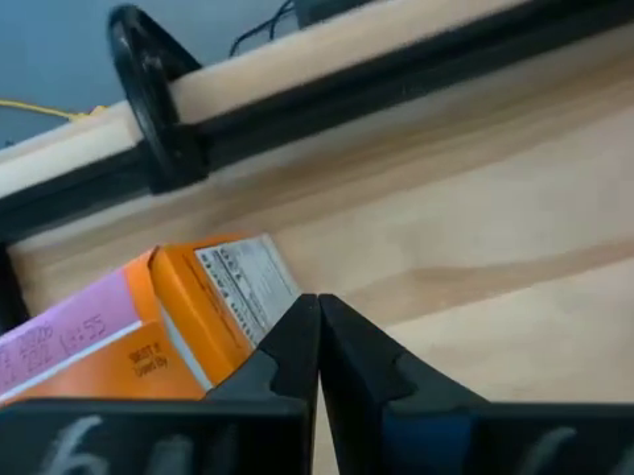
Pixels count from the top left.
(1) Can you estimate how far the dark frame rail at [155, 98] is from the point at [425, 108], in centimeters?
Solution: 11.5
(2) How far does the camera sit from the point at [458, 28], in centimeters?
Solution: 17.7
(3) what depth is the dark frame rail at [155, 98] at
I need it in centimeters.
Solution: 16.7
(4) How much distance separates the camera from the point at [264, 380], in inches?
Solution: 2.4
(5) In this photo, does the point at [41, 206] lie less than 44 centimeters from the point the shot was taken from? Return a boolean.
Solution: true
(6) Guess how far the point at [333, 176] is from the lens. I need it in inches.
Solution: 7.8
